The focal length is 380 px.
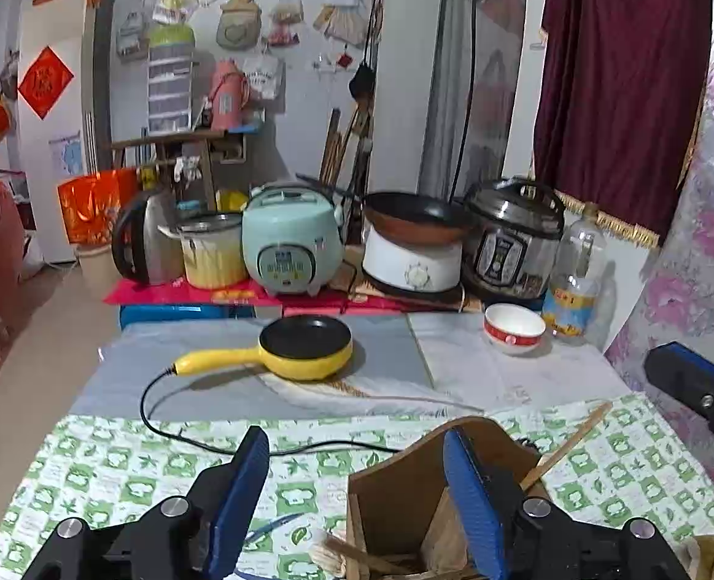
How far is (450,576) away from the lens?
7.38 inches

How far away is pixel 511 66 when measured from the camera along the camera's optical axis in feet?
6.129

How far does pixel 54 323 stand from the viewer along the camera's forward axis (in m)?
1.370

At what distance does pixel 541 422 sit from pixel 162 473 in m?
0.499

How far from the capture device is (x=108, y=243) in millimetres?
1505

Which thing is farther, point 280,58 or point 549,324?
point 280,58

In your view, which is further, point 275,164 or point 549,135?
point 275,164

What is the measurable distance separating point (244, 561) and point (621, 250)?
34.88 inches

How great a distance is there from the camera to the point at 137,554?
55 mm

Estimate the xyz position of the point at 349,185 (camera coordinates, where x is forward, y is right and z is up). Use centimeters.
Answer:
(218.4, -4.3, 62.5)

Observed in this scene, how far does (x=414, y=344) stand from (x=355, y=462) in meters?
0.305

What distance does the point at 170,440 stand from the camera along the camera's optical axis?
40.6 cm

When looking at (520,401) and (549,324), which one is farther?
(549,324)

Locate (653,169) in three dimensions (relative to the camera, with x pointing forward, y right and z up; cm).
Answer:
(50.4, 53.0, 24.0)

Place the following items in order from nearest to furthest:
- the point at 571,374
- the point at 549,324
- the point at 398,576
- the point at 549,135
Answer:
the point at 398,576 → the point at 571,374 → the point at 549,324 → the point at 549,135

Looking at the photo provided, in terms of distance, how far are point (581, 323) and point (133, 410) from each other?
805mm

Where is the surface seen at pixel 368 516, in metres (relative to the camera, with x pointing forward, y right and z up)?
(0.227, 0.008, -0.155)

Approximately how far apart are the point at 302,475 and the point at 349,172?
2.004 meters

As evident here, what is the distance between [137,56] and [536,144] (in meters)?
2.158

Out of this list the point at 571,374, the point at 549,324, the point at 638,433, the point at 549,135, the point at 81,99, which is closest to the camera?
the point at 638,433

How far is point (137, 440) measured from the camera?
397 mm

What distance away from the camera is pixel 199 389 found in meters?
0.512

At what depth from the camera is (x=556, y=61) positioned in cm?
75.6
